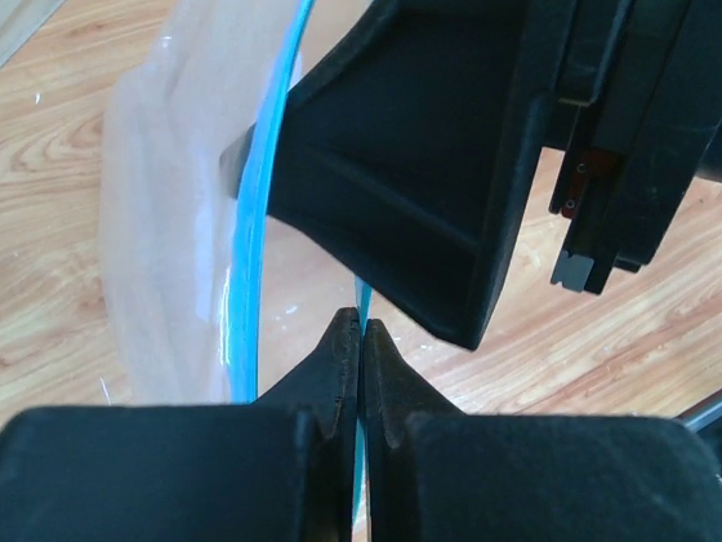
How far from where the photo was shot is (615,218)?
88 mm

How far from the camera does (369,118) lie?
0.111m

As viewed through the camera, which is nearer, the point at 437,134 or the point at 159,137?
the point at 437,134

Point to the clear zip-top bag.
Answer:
[164, 209]

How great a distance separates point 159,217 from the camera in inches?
13.43

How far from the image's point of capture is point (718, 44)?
0.223 feet

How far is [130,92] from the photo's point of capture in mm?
341

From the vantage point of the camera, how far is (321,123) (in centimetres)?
11.7

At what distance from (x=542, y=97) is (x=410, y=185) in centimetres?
3.3

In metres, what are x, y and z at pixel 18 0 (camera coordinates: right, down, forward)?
(-0.208, -0.164, 0.302)

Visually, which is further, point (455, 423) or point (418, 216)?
point (418, 216)

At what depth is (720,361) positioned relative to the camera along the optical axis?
423mm

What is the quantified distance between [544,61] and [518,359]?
33.8 centimetres

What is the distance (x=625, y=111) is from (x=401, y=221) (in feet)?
0.148

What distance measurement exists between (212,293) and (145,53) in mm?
172

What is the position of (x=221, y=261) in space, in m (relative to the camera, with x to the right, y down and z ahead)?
(-0.097, -0.007, 0.350)

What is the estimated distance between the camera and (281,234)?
357 millimetres

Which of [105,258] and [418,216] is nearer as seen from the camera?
[418,216]
